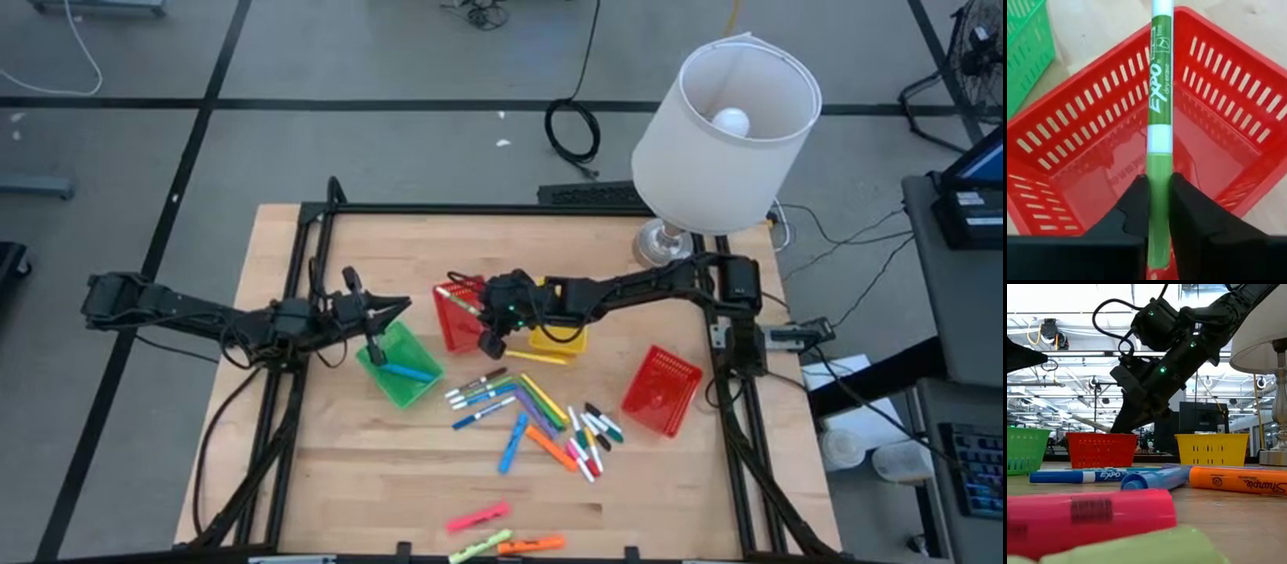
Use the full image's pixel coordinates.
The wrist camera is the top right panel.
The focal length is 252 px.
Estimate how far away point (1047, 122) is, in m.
0.16
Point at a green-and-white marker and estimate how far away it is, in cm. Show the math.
Location: (1158, 93)
Opposite edges: (1147, 134), (1172, 134)
Span in pixels = 1172 − 1147 = 25 px
True span ≈ 1.0 cm
Distance = focal length × true span / span in pixels = 252 × 1.0 / 25 = 10.1 cm
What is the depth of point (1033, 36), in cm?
19.4
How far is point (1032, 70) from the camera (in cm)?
20.9
